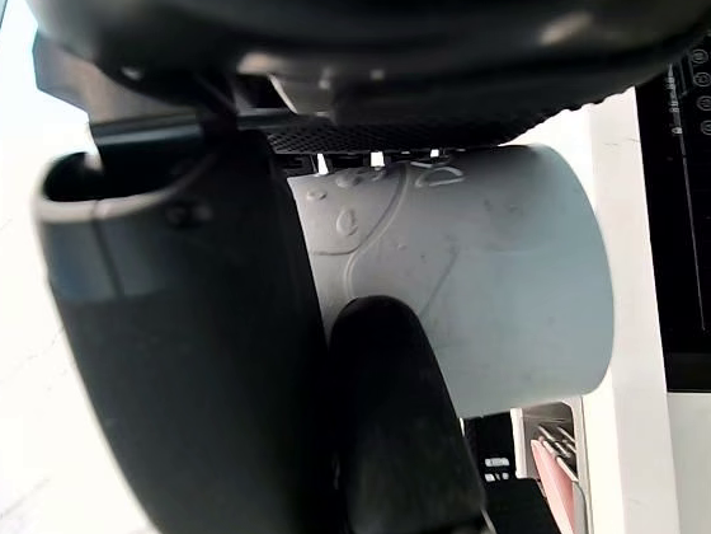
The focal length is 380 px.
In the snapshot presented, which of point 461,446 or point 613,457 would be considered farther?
point 613,457

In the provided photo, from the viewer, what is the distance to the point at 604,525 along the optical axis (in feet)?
1.012

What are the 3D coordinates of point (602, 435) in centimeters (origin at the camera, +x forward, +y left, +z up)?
(31.4, -20.8, -14.1)

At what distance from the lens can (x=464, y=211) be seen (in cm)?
9.0

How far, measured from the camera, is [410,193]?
9.6cm

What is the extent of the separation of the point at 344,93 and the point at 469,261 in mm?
48

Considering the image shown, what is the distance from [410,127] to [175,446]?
7.1cm

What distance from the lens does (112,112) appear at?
50 mm

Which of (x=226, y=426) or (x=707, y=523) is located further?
(x=707, y=523)

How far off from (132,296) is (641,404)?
35.7 centimetres

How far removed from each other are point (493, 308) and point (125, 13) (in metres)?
0.080

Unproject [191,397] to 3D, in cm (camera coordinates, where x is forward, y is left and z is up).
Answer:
(5.2, 2.1, -1.7)

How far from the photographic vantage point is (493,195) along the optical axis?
0.092m

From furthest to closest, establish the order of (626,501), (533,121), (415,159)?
(626,501) > (415,159) > (533,121)

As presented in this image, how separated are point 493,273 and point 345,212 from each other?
38 mm

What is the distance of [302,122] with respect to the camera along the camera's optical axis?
7.5 centimetres

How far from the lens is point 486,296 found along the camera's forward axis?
0.086 metres

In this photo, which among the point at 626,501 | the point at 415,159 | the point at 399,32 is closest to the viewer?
the point at 399,32

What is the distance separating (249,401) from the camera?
5.5cm

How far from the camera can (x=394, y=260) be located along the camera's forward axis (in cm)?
8.8

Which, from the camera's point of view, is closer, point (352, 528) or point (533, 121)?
point (352, 528)

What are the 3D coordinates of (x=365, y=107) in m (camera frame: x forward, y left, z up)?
(0.059, -0.002, 0.025)

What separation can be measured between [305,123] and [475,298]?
0.052m
